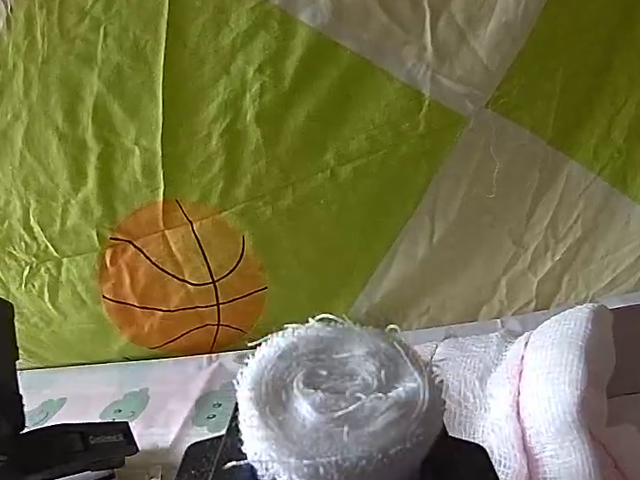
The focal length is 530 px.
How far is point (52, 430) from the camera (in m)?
0.21
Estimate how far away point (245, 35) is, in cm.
33.9
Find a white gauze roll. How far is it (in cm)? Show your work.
Position in the image: (341, 412)
Edge pixels: (236, 388), (416, 472)
Size in the image = √((416 - 236)² + (472 - 388)²) = 199 px
True size ≈ 3.4 cm
Depth = focal length × true size / size in the image = 530 × 3.4 / 199 = 9.1 cm
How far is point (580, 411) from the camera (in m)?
0.16
